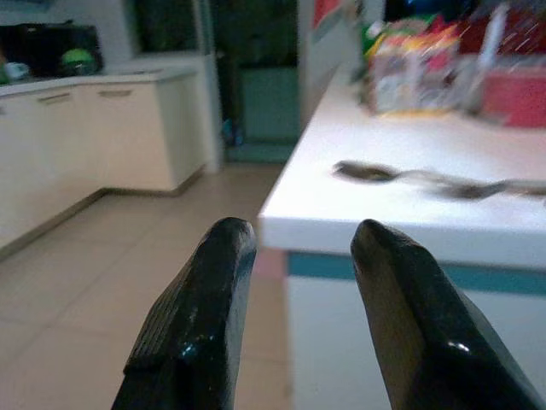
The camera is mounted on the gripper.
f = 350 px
Seen from the camera, the spot at pixel [426, 202] lies at a depth of 31cm.
Comparing the spot at pixel [399, 77] with the spot at pixel [346, 212], the object at greater depth is the spot at pixel [399, 77].
Along the camera's viewing axis, the spot at pixel [219, 276] is 7cm out.
The camera is separated from the spot at pixel [300, 284] by 35cm.
In this image, the depth of the spot at pixel [319, 309] is roughly 36cm.
